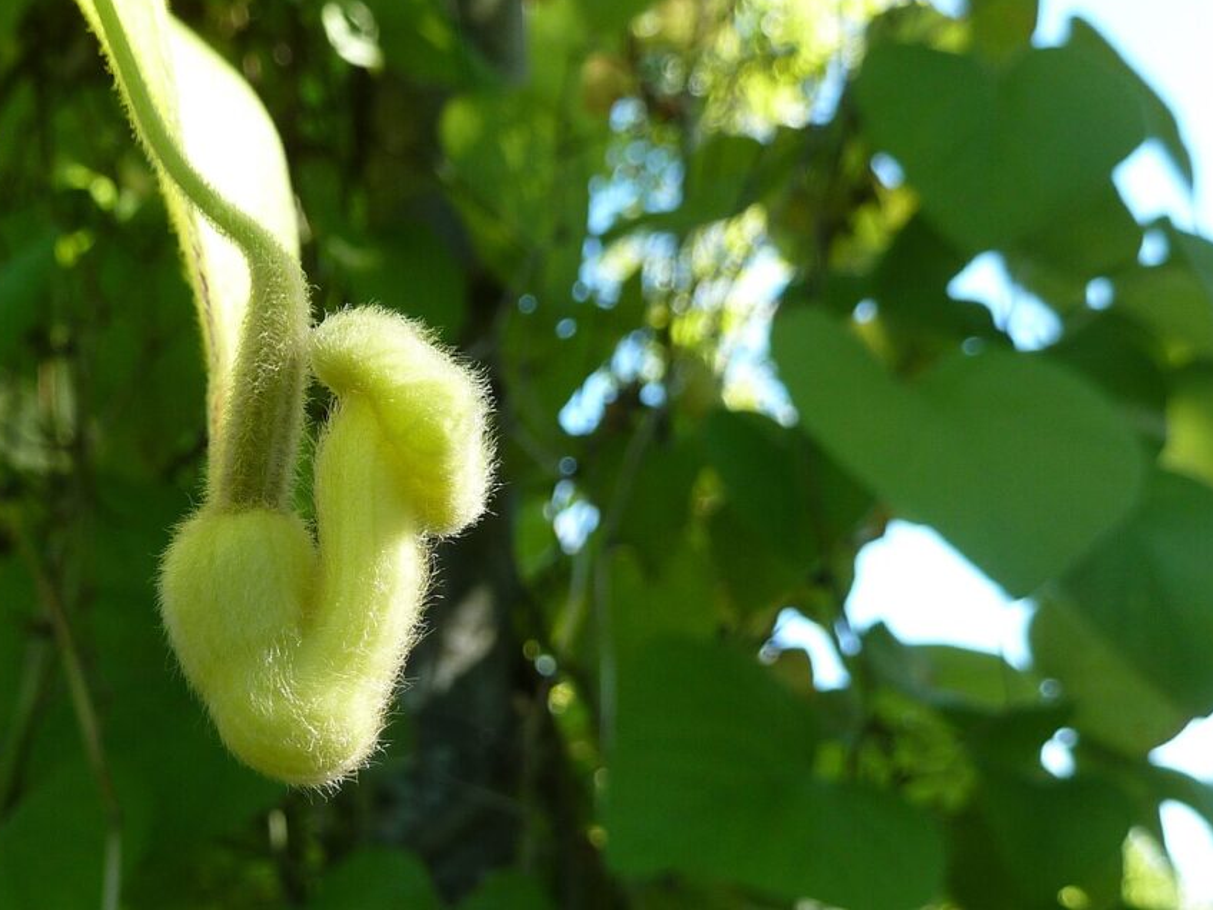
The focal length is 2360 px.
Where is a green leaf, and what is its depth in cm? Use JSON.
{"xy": [969, 447], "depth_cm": 66.2}
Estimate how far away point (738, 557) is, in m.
0.81
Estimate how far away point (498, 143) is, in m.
0.81
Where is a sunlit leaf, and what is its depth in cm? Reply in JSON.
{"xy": [1159, 615], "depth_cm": 69.5}
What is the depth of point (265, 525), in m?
0.39
